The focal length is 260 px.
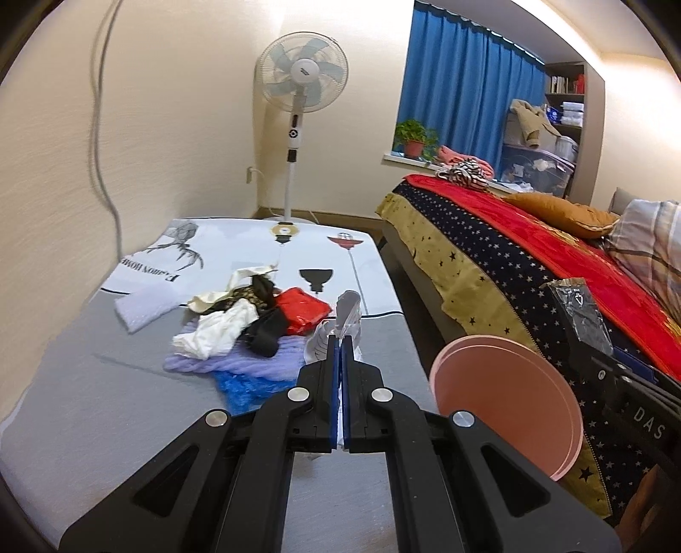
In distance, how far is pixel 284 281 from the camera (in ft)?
1.32

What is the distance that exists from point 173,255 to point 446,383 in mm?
513

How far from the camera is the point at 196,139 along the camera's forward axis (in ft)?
1.83

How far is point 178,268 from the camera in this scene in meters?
0.39

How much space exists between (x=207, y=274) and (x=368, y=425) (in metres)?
0.39

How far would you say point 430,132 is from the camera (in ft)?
5.53

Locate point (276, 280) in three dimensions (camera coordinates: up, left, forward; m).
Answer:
(-0.004, 0.100, 0.401)

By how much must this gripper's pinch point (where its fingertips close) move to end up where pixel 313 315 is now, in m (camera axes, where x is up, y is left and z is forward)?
(-0.009, 0.031, 0.175)

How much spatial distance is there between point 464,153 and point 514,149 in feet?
1.73

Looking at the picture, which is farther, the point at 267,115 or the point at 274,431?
the point at 267,115

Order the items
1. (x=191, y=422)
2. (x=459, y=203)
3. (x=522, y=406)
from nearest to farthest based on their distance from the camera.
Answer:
(x=191, y=422) → (x=522, y=406) → (x=459, y=203)

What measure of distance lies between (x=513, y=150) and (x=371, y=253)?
2366 millimetres

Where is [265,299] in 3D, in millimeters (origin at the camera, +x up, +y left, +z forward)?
(-24, 85, 290)

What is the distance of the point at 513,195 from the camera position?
0.90 metres

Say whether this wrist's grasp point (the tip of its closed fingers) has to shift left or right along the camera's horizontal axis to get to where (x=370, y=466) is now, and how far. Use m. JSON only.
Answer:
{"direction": "right", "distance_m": 0.025}

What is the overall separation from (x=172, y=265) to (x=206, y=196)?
433 mm

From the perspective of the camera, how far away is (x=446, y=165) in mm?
1634

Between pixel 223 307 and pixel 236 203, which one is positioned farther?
pixel 236 203

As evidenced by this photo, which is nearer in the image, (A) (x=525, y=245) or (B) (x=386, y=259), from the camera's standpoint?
(A) (x=525, y=245)

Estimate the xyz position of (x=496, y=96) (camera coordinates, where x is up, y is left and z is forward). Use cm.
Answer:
(173.0, -149.4, 172.0)

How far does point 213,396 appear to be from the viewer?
0.21 metres

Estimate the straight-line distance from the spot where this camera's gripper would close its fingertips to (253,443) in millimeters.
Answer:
79

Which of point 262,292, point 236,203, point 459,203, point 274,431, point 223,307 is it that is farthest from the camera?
point 236,203

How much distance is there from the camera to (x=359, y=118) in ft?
4.37

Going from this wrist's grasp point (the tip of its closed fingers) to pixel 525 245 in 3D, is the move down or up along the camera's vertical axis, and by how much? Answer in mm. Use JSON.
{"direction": "up", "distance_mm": 96}

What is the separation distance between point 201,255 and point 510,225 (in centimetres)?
63.5

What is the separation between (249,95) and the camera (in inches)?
35.54
